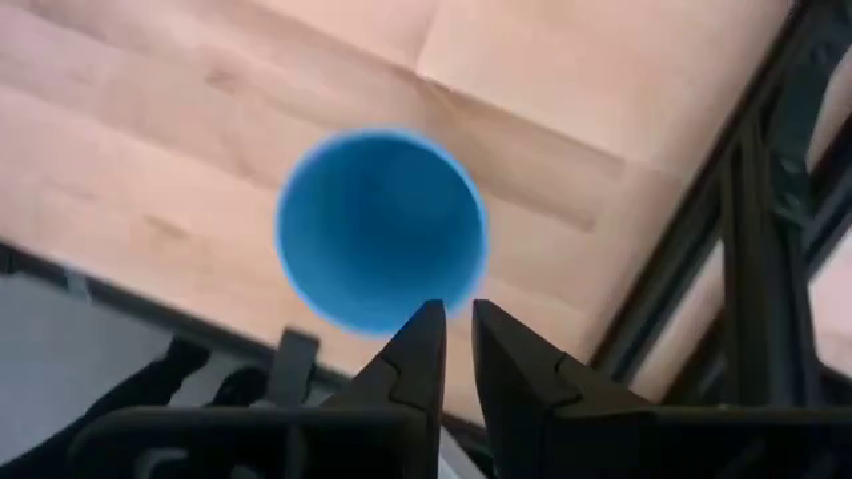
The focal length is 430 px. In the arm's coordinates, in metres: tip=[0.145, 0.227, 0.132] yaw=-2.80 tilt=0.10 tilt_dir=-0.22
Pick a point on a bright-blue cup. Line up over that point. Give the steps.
Bright-blue cup: at (382, 208)
Spot straight below the gripper: (464, 202)
Error right in the image ≈ -0.045 m
Error up in the image ≈ -0.004 m
Image right, in the arm's axes = (cos(yaw), sin(yaw)) = (cos(-2.80), sin(-2.80)) = (-0.942, -0.335)
Image up, in the arm's axes = (-sin(yaw), cos(yaw)) = (0.335, -0.942)
Move = error right × image right + error up × image up = -0.045 × (-0.942, -0.335) + (-0.004) × (0.335, -0.942) = (0.041, 0.019) m
Target = tip + move = (0.145, 0.227) + (0.041, 0.019) = (0.186, 0.246) m
Length of the move = √(0.041² + 0.019²) = 0.045 m
Lined up before moving (within 0.02 m)? 0.045 ≥ 0.02, so no
